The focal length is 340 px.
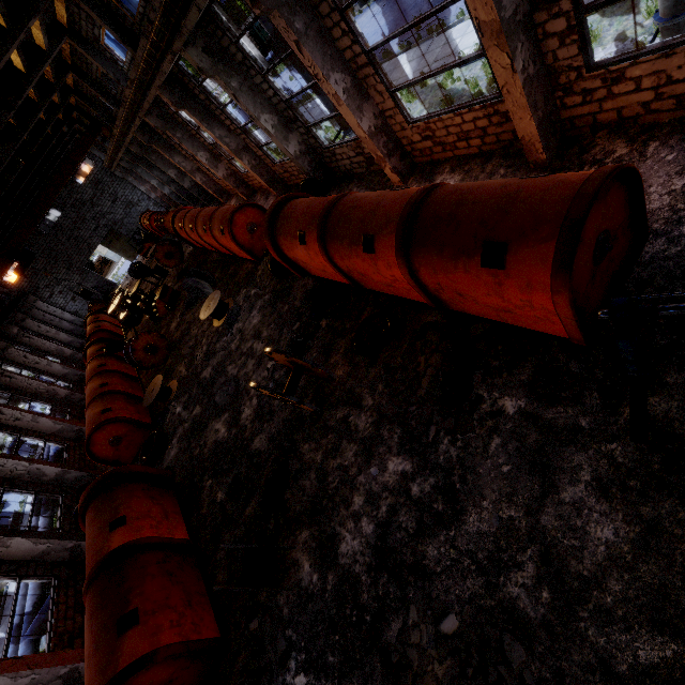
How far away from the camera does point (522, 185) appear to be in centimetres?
510

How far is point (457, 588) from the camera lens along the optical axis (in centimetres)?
523

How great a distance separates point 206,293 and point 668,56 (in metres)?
18.4

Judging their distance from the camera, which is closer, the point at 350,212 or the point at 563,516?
the point at 563,516

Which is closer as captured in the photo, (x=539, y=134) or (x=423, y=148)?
(x=539, y=134)

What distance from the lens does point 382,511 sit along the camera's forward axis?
656 centimetres

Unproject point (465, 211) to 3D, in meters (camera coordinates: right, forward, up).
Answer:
(2.00, 5.59, 2.14)

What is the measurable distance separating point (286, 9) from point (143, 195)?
40.8 m

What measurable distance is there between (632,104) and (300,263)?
8732 millimetres

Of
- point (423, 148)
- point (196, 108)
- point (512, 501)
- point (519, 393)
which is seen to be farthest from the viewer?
point (196, 108)

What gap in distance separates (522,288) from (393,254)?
2.70 meters

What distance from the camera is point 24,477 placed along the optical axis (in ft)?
48.7

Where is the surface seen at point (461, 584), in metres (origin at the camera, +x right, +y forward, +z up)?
(1.82, 5.21, -3.69)

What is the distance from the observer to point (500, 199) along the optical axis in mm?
5195

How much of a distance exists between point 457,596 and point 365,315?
6.37 m

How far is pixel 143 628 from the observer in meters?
7.03

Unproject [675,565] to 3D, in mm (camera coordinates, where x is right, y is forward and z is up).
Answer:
(3839, 3943, -2569)

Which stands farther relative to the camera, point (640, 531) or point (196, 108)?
point (196, 108)

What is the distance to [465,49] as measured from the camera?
43.2 ft

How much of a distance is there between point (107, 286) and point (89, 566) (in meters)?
40.7

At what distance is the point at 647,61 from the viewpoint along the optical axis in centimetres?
563

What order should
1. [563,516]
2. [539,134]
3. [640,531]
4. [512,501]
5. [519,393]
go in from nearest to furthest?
1. [640,531]
2. [563,516]
3. [512,501]
4. [519,393]
5. [539,134]

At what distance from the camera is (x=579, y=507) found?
4.72m
